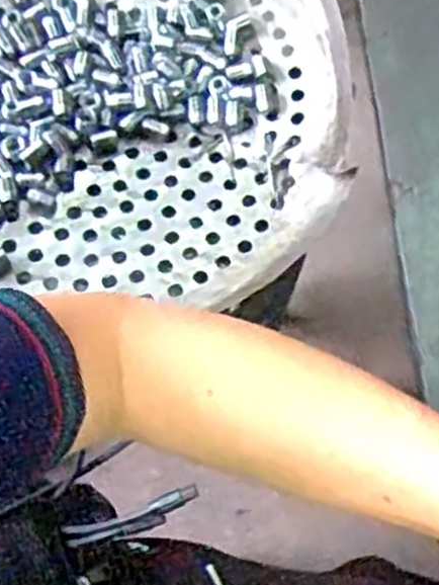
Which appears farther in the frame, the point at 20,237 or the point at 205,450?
the point at 20,237

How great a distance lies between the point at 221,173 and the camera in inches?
23.57

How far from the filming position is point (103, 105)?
0.602m

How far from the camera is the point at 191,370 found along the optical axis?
0.325m

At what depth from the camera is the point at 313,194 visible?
0.560 m

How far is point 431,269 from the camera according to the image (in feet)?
1.672

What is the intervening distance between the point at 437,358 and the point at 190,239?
0.191 meters

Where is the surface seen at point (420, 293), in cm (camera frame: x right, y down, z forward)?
(12.8, 0.0, 50.7)

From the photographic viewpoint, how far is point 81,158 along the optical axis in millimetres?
602

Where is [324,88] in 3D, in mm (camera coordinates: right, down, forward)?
(77, -150, 590)

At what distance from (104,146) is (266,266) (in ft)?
0.519

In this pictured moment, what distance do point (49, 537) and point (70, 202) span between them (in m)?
0.231

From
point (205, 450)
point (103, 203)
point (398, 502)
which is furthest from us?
point (103, 203)

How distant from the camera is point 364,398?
0.316m

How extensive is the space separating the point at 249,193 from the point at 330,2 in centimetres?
15.7

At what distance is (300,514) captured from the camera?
3.336 ft

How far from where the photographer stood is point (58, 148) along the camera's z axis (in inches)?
23.35

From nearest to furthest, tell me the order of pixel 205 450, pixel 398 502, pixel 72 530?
1. pixel 398 502
2. pixel 205 450
3. pixel 72 530

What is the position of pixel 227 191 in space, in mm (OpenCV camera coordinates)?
(6, -74, 591)

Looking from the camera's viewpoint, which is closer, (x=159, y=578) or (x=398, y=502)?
(x=398, y=502)

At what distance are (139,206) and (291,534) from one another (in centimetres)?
58.3

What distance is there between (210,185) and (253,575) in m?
0.286

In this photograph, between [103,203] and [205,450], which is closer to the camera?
[205,450]
